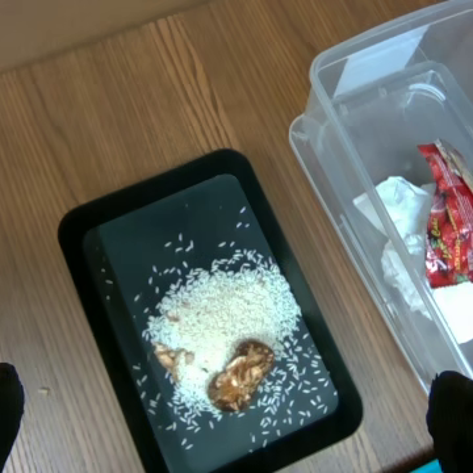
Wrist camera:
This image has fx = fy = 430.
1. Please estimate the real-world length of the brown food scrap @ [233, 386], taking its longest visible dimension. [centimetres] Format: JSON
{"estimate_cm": 6.9}
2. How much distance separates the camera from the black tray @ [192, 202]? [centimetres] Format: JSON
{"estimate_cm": 42.3}
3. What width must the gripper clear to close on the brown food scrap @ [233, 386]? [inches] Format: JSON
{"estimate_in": 1.3}
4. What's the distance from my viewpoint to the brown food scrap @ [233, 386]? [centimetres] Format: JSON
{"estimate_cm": 38.0}
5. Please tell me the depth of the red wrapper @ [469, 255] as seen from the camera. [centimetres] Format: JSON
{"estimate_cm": 35.9}
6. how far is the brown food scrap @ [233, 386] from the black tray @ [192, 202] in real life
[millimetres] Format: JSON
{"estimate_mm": 177}
